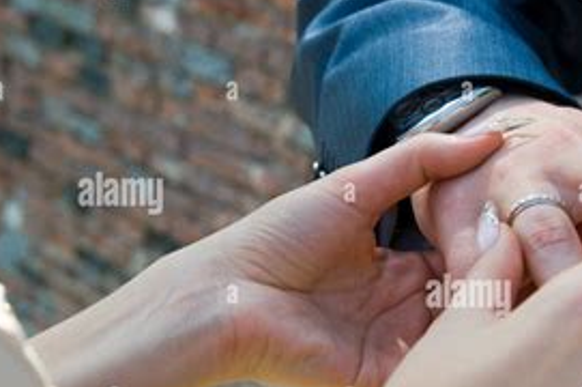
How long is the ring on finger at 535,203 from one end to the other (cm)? It's 2.1 centimeters long.
